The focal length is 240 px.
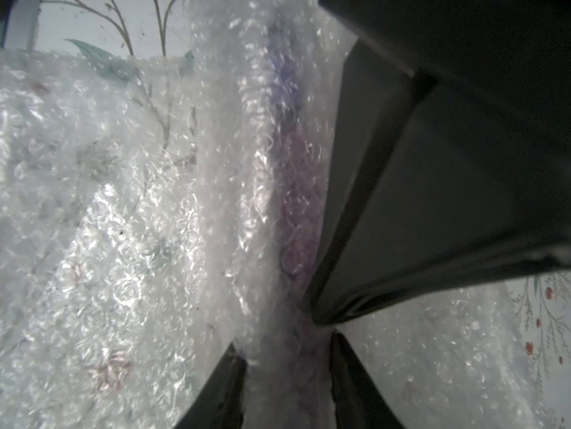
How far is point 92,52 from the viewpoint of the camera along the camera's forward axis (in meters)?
0.129

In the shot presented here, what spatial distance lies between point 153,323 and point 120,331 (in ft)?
0.050

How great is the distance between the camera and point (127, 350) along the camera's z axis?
12.4 cm

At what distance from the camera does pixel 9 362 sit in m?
0.111

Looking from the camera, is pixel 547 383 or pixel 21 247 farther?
pixel 547 383

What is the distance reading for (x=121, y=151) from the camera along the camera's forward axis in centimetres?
13.0

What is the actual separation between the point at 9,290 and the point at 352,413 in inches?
5.98

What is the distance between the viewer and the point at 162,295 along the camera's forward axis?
0.130 m

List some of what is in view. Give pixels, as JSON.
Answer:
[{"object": "purple wine bottle", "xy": [296, 207]}]

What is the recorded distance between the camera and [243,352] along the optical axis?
0.074 m

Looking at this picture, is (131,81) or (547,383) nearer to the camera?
(131,81)

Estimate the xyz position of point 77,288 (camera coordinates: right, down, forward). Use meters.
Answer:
(-0.101, 0.033, 0.120)

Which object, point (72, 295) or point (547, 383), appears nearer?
point (72, 295)

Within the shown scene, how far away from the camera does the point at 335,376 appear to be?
0.081m

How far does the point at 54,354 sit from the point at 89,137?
0.099 m

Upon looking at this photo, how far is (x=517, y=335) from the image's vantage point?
21.0 centimetres

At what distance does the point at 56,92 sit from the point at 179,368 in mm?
146

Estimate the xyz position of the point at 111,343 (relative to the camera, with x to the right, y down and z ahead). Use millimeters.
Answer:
(-86, 59, 122)
